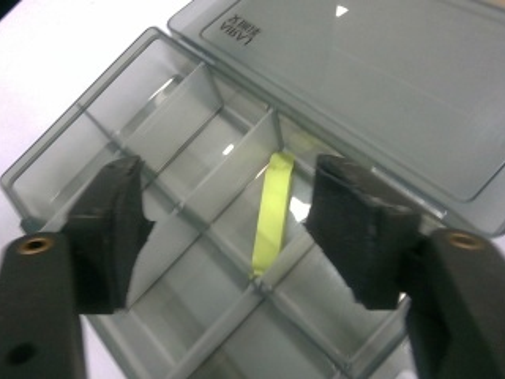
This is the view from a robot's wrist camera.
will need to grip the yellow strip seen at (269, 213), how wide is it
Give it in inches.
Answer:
0.6 inches.
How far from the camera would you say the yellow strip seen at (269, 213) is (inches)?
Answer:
6.8 inches.
